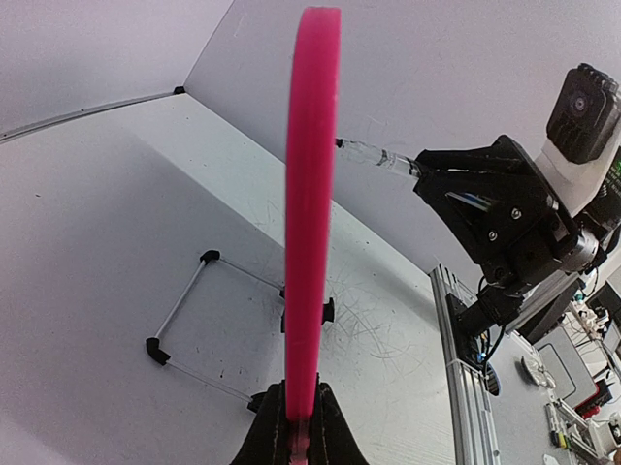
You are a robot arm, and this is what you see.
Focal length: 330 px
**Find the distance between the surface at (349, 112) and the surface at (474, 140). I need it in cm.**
Approximately 26.9 cm.

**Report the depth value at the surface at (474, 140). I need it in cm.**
Approximately 60.6 cm.

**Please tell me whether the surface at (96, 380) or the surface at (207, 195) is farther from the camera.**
The surface at (207, 195).

